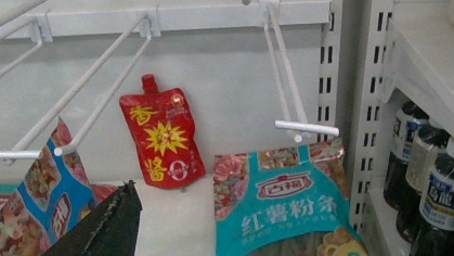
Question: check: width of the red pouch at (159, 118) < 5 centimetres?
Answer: No

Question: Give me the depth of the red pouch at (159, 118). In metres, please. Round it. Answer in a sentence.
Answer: The camera sees the red pouch at (159, 118) at a depth of 0.62 metres.

